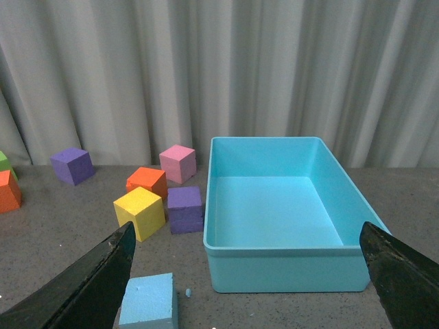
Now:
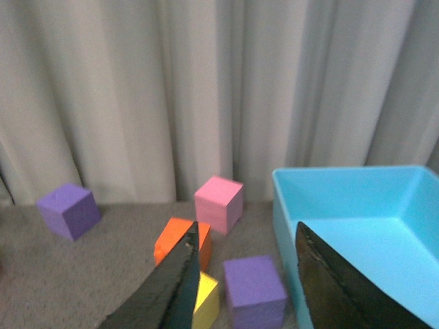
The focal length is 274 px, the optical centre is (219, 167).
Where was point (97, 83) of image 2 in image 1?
[93, 75]
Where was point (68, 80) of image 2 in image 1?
[73, 73]
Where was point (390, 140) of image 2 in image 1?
[308, 122]
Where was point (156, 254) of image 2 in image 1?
[127, 186]
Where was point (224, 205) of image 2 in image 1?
[178, 161]
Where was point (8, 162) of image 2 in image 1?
[29, 131]
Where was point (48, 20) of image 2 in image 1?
[61, 32]
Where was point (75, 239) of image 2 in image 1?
[76, 185]
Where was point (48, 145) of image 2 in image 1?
[58, 118]
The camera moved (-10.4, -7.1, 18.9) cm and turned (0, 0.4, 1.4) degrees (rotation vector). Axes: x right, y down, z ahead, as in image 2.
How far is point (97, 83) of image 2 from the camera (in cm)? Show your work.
Match in image 1: (93, 75)
Lens distortion: small
Corrected for the turn = (93, 75) rotated by (0, -0.4, -1.4) degrees = (88, 78)
Shift in x = 88 − 97 = -9 px, too small to triangulate
Estimated depth ≈ 42.3 cm
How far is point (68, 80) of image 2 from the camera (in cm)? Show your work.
Match in image 1: (73, 73)
Lens distortion: small
Corrected for the turn = (73, 73) rotated by (0, -0.4, -1.4) degrees = (68, 76)
Shift in y = 76 − 80 = -4 px, too small to triangulate
Estimated depth ≈ 43.7 cm
